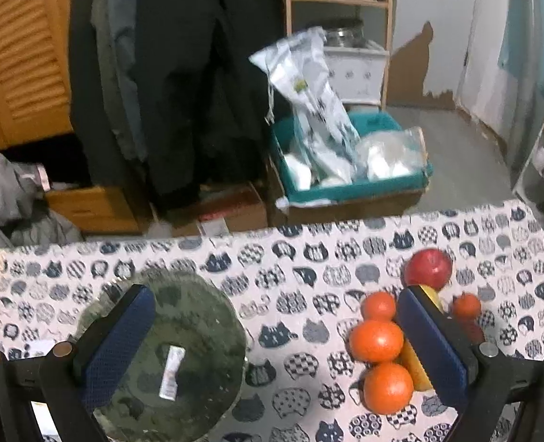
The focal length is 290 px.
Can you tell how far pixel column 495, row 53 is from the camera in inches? The camera is 45.7 in from pixel column 495, row 53.
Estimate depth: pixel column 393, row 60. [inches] About 56.2 in from the camera.
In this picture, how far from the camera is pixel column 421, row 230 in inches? About 18.1 in.
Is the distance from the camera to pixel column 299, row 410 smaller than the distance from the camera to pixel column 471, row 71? yep
